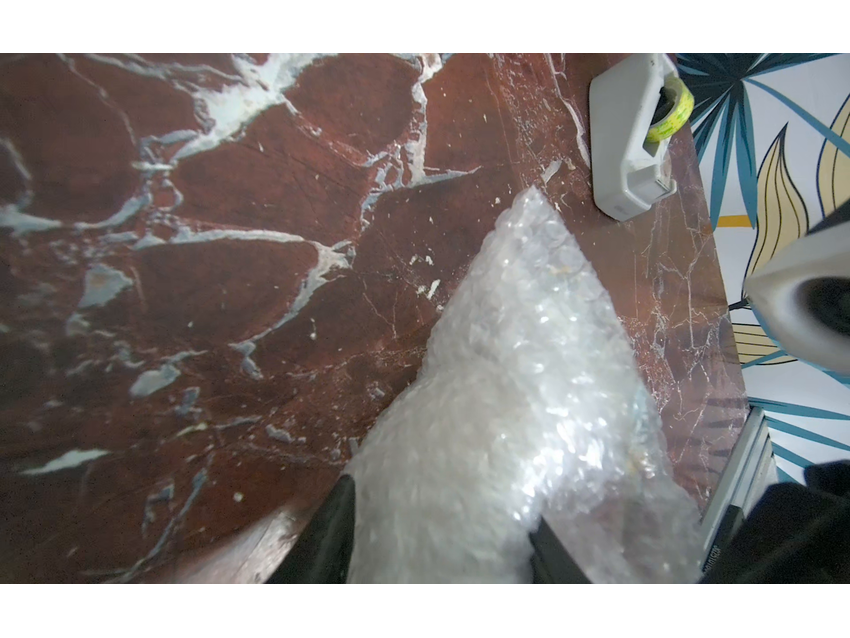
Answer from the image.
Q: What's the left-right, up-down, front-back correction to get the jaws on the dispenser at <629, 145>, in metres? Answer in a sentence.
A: That's 0.165 m to the right, 0.096 m up and 0.207 m forward.
